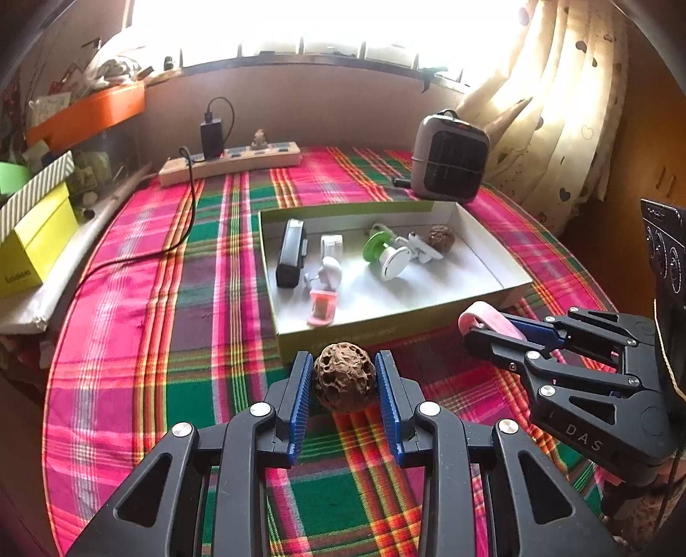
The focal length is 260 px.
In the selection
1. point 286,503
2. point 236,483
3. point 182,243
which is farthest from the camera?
point 182,243

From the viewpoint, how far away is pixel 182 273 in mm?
221

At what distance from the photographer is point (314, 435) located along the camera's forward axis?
0.472ft

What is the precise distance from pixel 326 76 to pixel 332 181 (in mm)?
312

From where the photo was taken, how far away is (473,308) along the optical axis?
0.150 metres

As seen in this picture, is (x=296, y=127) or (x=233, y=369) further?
(x=296, y=127)

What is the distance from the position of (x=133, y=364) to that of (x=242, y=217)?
8.03 inches

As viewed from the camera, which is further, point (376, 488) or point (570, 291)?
point (570, 291)

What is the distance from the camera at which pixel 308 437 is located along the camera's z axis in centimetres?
14.3

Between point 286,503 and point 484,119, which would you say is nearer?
point 286,503

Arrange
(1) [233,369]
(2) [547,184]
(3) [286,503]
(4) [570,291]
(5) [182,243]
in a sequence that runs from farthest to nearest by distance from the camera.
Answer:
1. (2) [547,184]
2. (4) [570,291]
3. (5) [182,243]
4. (1) [233,369]
5. (3) [286,503]

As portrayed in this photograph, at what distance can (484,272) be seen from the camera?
0.267 meters

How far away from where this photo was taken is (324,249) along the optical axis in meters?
0.226

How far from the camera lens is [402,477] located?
5.06 inches

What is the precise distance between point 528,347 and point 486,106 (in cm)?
66.4

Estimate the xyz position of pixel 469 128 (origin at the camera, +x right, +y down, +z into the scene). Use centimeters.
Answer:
(18.1, -23.4, 29.6)

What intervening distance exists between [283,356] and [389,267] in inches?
4.60

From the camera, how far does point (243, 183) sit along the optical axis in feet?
1.191

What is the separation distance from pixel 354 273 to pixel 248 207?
17.2 cm

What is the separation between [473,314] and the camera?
0.482ft

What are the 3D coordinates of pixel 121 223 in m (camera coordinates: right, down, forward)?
(-0.320, -0.099, 0.273)

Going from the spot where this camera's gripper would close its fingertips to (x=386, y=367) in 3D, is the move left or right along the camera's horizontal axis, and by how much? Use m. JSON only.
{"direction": "right", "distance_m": 0.018}

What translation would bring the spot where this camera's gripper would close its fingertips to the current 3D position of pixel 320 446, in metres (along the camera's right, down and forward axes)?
(-0.014, 0.058, 0.009)

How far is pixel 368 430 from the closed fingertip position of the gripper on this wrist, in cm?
5.8

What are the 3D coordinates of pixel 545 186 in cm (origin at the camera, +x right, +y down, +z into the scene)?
(68.3, -35.5, 64.8)

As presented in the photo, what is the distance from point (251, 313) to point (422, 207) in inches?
8.87

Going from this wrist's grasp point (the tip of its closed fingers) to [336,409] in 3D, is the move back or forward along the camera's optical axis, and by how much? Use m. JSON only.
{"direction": "back", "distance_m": 0.023}
